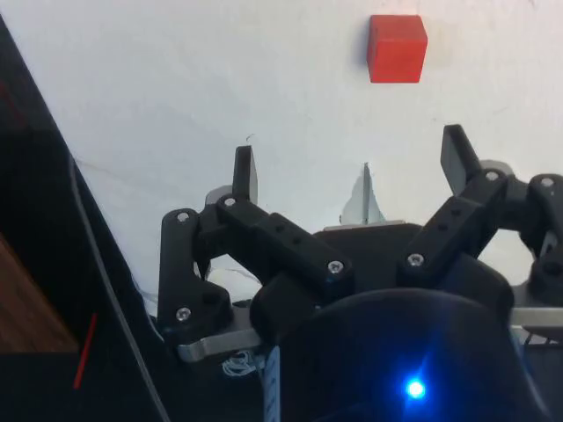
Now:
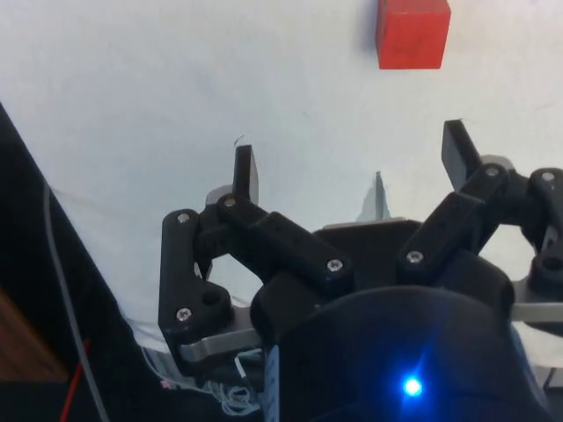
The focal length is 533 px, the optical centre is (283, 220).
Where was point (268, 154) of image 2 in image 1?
[274, 148]
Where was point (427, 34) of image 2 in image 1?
[409, 57]
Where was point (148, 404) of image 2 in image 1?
[154, 370]
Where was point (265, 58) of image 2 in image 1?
[275, 70]
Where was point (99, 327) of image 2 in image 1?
[105, 302]
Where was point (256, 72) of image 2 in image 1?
[267, 81]
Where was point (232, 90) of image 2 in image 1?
[247, 95]
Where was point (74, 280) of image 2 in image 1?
[81, 259]
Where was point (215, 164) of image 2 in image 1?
[229, 157]
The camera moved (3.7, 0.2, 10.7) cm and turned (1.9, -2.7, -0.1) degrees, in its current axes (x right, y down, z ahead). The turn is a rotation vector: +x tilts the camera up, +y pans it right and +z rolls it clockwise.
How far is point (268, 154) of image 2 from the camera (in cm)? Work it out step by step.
In image 1: (274, 148)
Lens distortion: small
Without the rotation = (274, 148) rotated by (-1.9, 2.7, 0.1) degrees = (299, 166)
Disparity in x = 299 - 268 = 31 px
Pixels from centre = 299 - 283 = 16 px
Depth = (focal length * move right - pixels from centre * move ahead) / disparity = (533 * 3.7 - 16 * 10.7) / 31 = (1972.1 - 171.2) / 31 = 1800.9 / 31 = 58.1 cm
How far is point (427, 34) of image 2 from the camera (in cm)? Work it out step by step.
In image 1: (409, 57)
Lens distortion: small
Without the rotation = (409, 57) rotated by (-1.9, 2.7, 0.1) degrees = (435, 75)
Disparity in y = 75 - 34 = 41 px
Pixels from centre = 75 - 220 = -145 px
Depth = (focal length * move down - pixels from centre * move ahead) / disparity = (533 * 0.2 - (-145) * 10.7) / 41 = (106.6 - (-1551.5)) / 41 = 1658.1 / 41 = 40.4 cm
